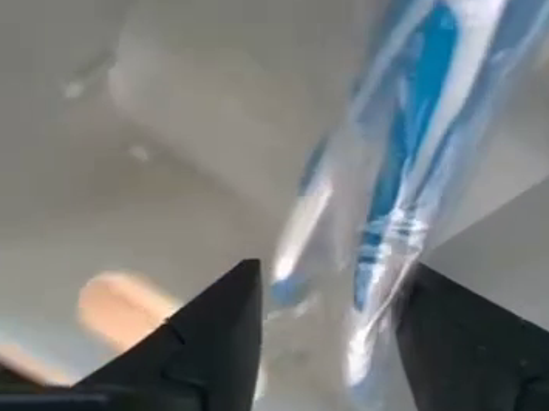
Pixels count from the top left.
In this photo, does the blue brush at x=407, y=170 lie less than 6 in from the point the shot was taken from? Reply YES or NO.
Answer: YES
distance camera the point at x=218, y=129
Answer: About 157 mm from the camera.
